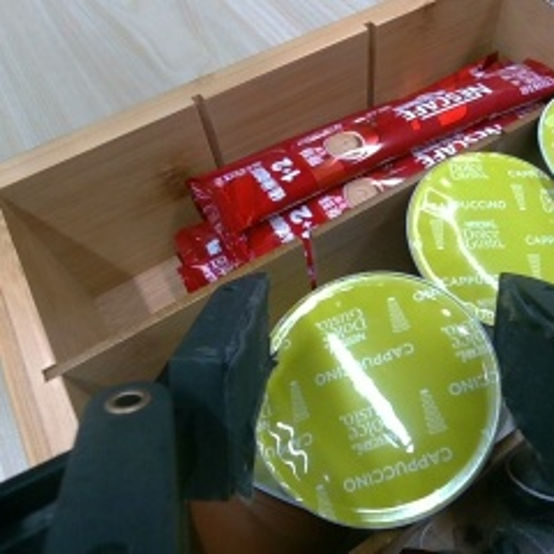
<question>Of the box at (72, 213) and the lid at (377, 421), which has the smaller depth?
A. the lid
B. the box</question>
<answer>A. the lid</answer>
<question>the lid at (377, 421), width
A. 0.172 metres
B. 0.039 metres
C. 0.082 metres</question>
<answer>B. 0.039 metres</answer>
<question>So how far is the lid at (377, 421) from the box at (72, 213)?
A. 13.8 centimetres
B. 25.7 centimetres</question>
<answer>A. 13.8 centimetres</answer>
